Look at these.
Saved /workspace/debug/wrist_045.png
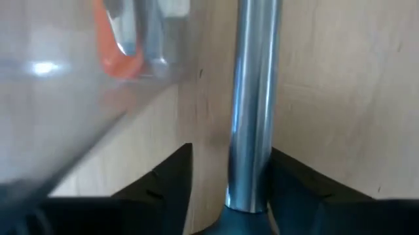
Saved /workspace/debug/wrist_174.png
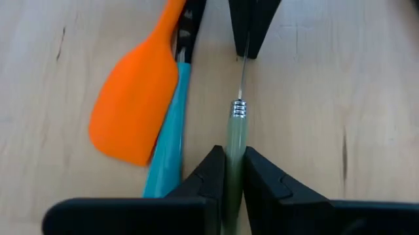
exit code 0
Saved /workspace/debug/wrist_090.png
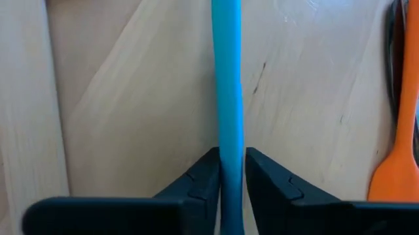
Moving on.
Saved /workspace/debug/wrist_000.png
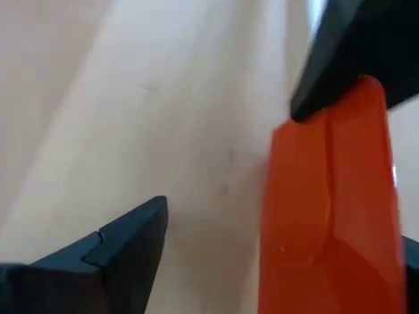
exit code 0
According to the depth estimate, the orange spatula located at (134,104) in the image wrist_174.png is 3.4 inches from the camera.
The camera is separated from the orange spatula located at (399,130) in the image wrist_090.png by 5.0 inches.
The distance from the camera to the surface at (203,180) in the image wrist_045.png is 4.8 inches.
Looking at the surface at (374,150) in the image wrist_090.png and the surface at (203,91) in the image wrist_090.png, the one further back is the surface at (374,150) in the image wrist_090.png.
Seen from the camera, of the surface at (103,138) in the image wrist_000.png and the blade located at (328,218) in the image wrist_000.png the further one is the surface at (103,138) in the image wrist_000.png.
